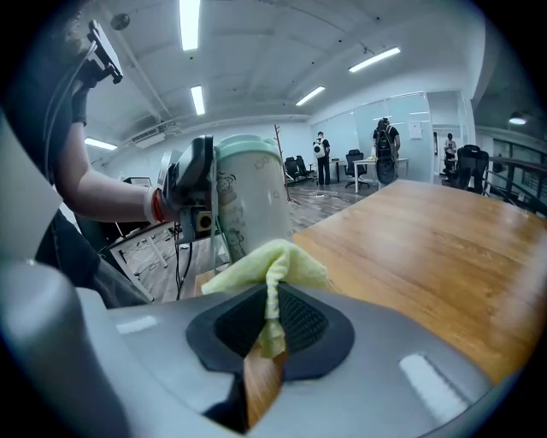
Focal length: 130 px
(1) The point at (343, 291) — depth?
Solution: 0.15 metres.
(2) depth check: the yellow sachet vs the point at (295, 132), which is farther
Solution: Not in this picture.
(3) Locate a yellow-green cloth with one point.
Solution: (267, 261)
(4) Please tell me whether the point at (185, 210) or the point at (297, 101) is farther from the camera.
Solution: The point at (297, 101).
